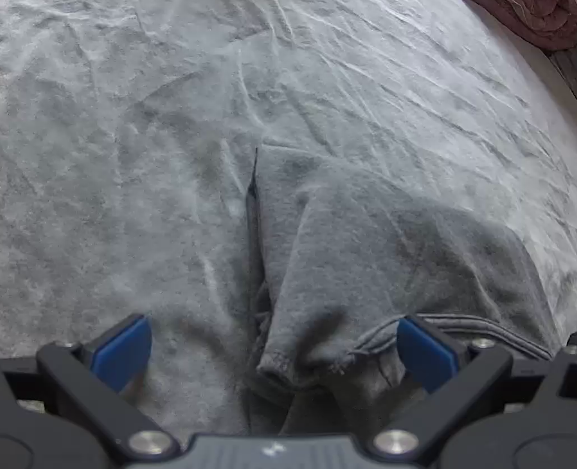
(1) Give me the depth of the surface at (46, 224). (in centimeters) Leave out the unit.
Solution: 15.3
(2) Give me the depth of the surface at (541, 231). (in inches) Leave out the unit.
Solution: 15.2
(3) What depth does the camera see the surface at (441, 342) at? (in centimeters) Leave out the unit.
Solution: 11.0
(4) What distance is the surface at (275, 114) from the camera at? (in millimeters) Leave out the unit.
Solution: 258
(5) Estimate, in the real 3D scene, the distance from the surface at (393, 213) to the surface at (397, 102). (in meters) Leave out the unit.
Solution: 0.181
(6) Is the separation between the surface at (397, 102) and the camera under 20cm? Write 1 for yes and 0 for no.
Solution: 0
